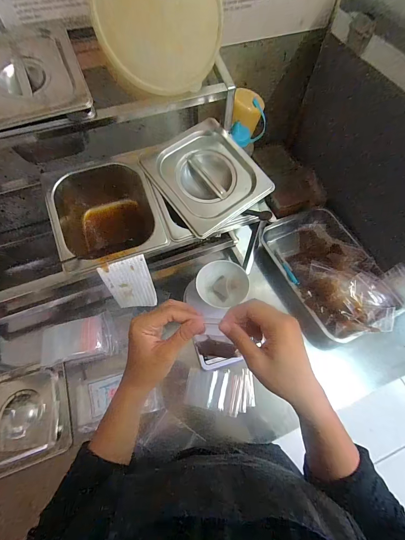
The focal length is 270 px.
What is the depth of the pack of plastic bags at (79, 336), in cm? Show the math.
Edges: (41, 346), (116, 331)
Real size ≈ 15.7 cm
Apparent size = √((116 - 41)² + (346 - 331)²) = 76 px
Depth = focal length · real size / apparent size = 270 · 15.7 / 76 = 55.8 cm
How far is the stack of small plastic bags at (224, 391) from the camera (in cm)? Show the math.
Edges: (185, 391), (254, 391)
Real size ≈ 13.3 cm
Apparent size = 254 - 185 = 69 px
Depth = focal length · real size / apparent size = 270 · 13.3 / 69 = 52.0 cm
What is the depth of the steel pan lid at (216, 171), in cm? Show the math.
Edges: (175, 138), (237, 217)
Real size ≈ 16.7 cm
Apparent size = √((237 - 175)² + (217 - 138)²) = 100 px
Depth = focal length · real size / apparent size = 270 · 16.7 / 100 = 45.1 cm
